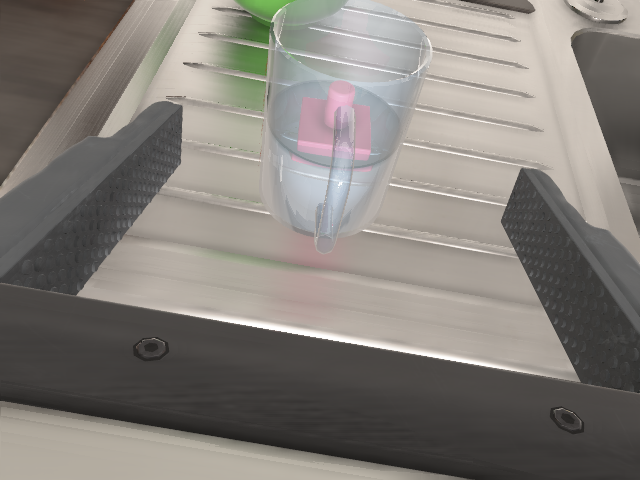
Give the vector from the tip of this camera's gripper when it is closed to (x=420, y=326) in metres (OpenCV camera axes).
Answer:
(0.043, 0.075, 0.078)

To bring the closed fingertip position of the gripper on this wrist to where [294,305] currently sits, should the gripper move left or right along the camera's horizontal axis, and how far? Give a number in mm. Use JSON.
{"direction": "left", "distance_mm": 24}

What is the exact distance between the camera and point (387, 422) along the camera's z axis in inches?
2.70

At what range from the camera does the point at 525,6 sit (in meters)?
0.549

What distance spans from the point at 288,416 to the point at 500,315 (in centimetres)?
25.3

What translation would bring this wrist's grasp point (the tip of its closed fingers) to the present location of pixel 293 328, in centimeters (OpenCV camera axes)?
(-2.4, 7.5, 6.7)

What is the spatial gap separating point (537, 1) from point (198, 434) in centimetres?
61.2

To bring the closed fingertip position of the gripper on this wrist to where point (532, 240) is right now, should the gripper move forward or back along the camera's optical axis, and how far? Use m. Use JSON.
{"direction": "back", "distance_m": 0.027}

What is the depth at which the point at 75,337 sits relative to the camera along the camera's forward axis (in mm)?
72

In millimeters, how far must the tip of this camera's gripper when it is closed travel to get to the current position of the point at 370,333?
105

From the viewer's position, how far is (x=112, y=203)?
0.145 metres

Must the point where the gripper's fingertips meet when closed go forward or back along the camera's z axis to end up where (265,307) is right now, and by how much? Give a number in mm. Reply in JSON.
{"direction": "forward", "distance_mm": 71}

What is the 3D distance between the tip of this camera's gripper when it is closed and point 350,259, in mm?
116

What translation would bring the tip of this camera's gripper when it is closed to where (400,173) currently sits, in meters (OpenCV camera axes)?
(0.045, -0.017, 0.162)

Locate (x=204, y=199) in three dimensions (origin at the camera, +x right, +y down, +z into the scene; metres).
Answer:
(-0.071, -0.025, 0.326)

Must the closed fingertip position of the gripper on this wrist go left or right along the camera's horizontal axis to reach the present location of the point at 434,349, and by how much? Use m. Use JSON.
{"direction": "right", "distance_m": 0.049}

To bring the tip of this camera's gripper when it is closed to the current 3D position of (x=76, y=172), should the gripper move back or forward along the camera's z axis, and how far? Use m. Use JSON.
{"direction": "back", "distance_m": 0.070}

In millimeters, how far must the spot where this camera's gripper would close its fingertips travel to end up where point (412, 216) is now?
147

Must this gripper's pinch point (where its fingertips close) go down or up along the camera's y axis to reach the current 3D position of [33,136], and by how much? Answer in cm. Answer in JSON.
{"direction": "up", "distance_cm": 3.7}

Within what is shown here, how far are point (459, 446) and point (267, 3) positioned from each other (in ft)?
1.355
